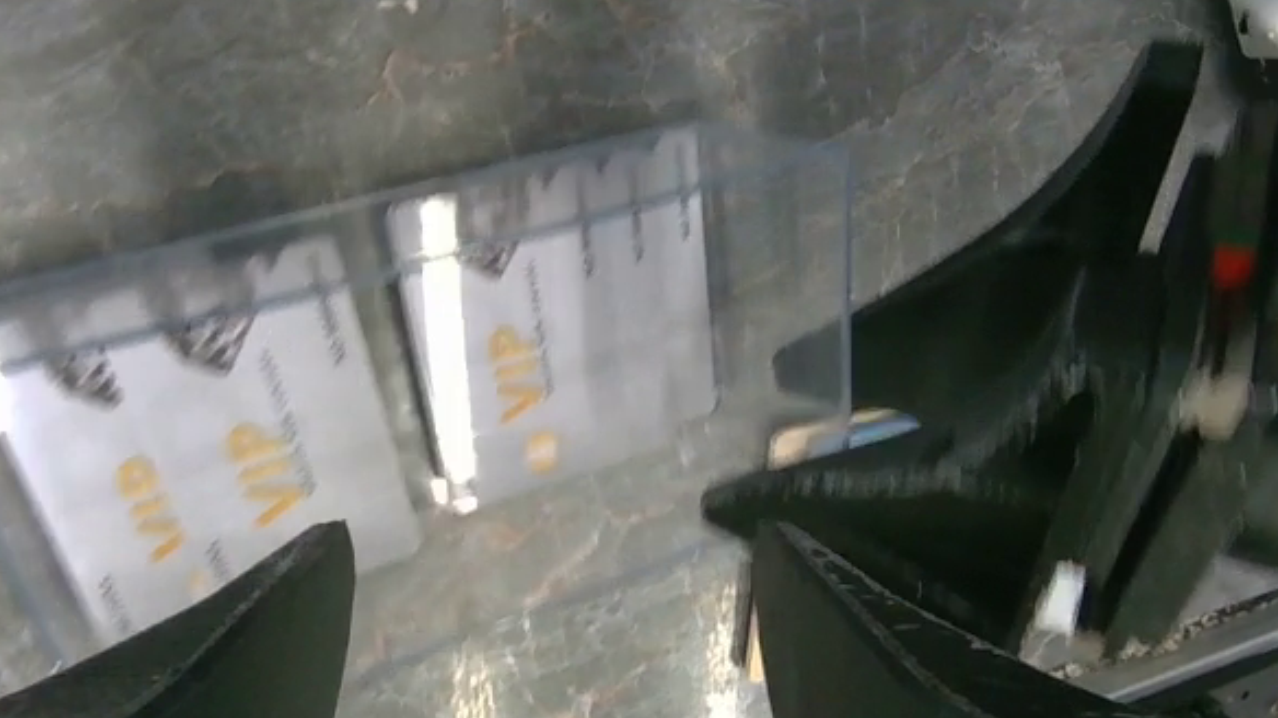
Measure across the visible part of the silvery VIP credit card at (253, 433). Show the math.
True span ≈ 8.3 cm
Endpoints: (35, 510), (376, 391)
Apparent span = √((376 − 35)² + (510 − 391)²) = 361 px
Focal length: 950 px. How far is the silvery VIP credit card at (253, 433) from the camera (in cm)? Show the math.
Distance = focal length × true span ÷ apparent span = 950 × 8.3 ÷ 361 = 21.8 cm
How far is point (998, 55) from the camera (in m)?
0.29
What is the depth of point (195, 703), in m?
0.08
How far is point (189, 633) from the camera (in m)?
0.10
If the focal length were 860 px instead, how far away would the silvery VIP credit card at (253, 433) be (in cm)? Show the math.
Distance = focal length × true span ÷ apparent span = 860 × 8.3 ÷ 361 = 19.8 cm
